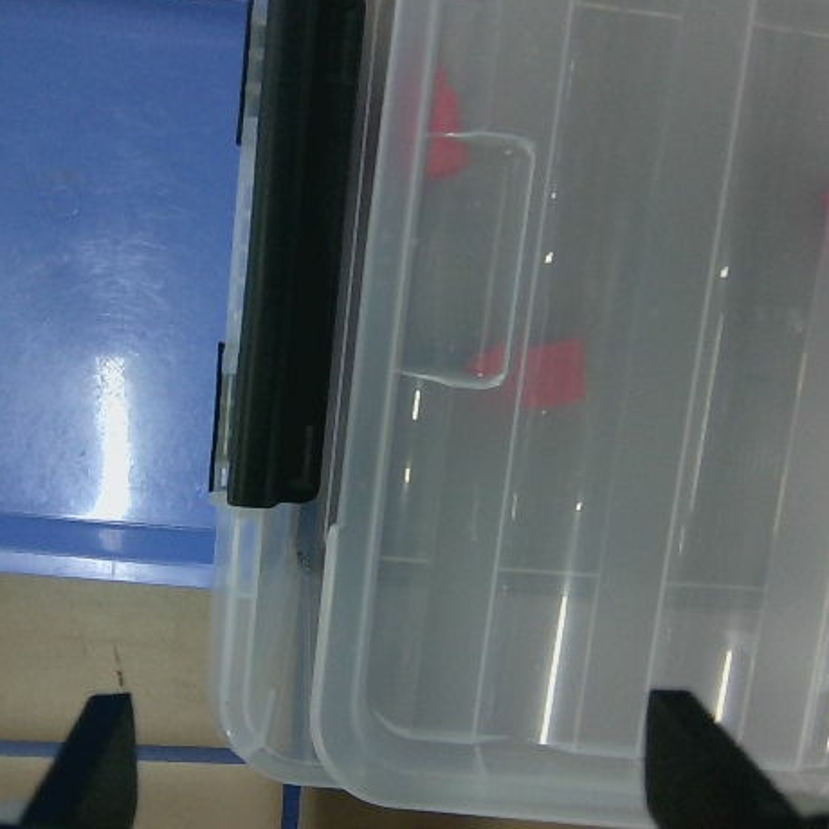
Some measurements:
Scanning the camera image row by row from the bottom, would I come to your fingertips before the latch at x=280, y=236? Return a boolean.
True.
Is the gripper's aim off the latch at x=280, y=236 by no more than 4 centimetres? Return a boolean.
False
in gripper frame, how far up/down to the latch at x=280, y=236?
Up by 9.9 centimetres.
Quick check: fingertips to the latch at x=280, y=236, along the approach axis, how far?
12.5 centimetres.
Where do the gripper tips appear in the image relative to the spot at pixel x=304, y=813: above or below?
Above.
